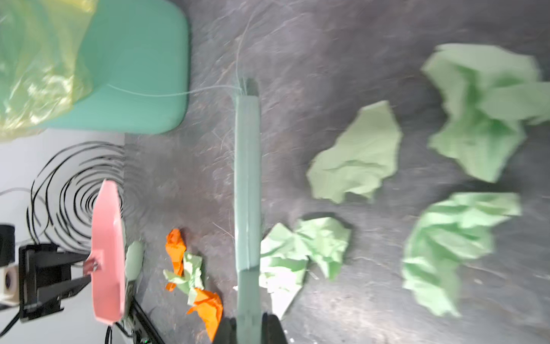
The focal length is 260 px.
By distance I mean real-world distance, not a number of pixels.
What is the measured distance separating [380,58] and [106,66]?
0.29m

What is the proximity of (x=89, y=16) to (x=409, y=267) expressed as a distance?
1.127ft

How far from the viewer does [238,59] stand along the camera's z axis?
308mm

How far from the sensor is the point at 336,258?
0.664 ft

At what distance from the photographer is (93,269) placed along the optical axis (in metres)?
0.33

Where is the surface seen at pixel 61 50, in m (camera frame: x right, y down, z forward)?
(-0.213, -0.114, 0.237)

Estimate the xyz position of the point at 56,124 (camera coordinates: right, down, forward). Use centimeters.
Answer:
(-26.5, -5.4, 28.5)

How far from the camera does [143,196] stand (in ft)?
1.71

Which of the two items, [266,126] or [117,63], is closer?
[266,126]

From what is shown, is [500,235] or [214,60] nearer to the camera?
[500,235]

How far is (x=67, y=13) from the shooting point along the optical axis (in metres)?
0.23

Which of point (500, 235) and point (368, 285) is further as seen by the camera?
point (368, 285)

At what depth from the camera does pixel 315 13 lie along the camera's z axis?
0.23m

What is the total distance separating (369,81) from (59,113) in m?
0.31

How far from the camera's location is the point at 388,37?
0.636 ft

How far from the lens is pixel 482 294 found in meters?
0.16

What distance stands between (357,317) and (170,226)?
33.8cm

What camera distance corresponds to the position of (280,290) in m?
0.25

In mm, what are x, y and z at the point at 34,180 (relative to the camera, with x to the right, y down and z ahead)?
(-565, 18, 540)

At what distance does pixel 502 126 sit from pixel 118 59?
35.9cm

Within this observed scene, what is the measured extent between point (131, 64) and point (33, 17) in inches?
3.89

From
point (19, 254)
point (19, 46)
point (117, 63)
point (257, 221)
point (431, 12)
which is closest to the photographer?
point (257, 221)

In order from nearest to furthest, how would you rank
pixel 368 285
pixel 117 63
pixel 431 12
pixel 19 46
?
pixel 431 12 → pixel 368 285 → pixel 19 46 → pixel 117 63
